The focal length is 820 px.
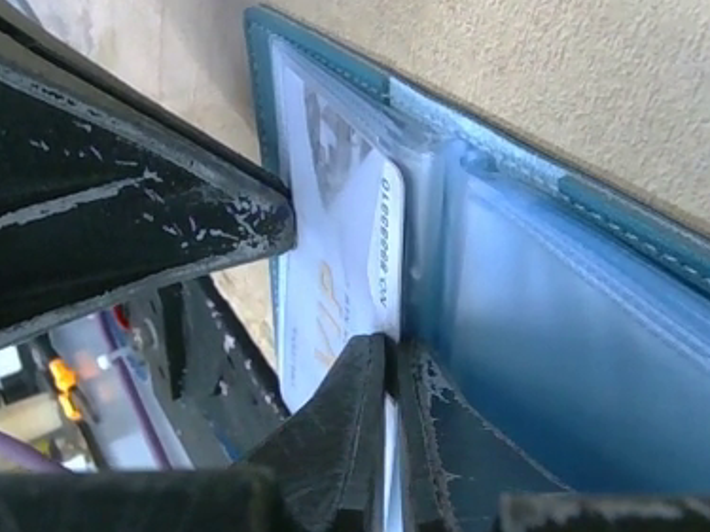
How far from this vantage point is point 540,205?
11.8 cm

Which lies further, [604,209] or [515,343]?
[515,343]

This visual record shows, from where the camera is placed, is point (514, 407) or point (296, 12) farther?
point (296, 12)

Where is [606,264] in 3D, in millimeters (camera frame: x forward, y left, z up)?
(108, -34, 0)

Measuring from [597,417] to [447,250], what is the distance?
3.8 cm

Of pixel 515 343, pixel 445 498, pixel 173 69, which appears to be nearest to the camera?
pixel 445 498

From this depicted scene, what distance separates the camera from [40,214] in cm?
15.9

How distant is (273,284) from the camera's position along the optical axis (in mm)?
218

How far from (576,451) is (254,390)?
0.549 feet

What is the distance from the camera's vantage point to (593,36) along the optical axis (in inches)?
3.88

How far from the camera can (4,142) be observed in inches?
6.12

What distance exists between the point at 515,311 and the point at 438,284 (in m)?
0.02

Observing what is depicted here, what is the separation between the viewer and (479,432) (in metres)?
0.09

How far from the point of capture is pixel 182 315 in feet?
1.05

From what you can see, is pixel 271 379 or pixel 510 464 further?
pixel 271 379

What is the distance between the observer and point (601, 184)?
0.11 meters

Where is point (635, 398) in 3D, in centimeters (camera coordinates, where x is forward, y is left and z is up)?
(11.0, -3.8, -1.8)

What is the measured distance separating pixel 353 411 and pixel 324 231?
0.243ft

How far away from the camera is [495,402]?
14.2 centimetres

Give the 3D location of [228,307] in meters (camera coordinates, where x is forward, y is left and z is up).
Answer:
(0.285, 0.043, -0.014)

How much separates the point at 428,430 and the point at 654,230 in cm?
3.7

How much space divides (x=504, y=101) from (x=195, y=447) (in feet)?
0.95

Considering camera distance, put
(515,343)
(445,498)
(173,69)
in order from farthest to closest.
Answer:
(173,69) → (515,343) → (445,498)
